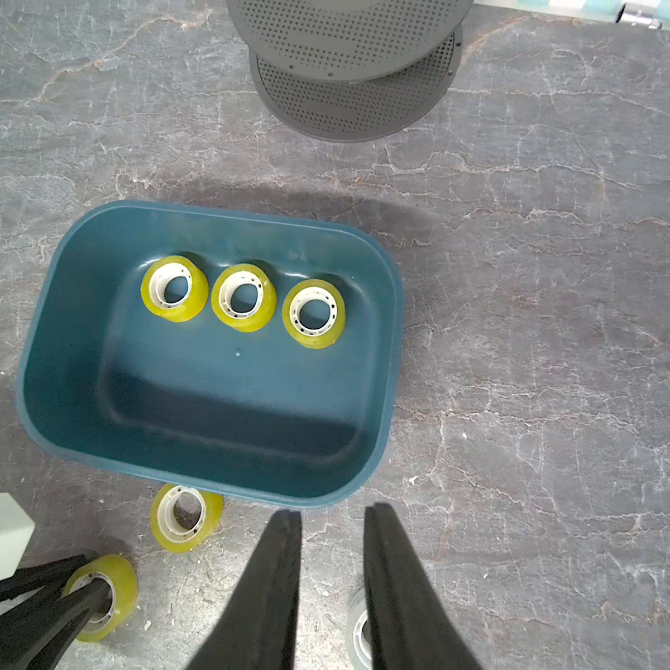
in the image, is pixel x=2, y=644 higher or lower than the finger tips lower
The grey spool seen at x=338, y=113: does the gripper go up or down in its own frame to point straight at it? up
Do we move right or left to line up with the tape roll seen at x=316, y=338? left
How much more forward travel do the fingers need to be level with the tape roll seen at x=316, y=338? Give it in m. 0.183 m
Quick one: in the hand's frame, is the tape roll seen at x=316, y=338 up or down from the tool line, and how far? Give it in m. down 0.045 m
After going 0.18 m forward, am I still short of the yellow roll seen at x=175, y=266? yes
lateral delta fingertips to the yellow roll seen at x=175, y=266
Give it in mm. left 131 mm
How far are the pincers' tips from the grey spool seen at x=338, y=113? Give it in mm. 332 mm
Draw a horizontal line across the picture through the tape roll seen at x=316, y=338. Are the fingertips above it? no
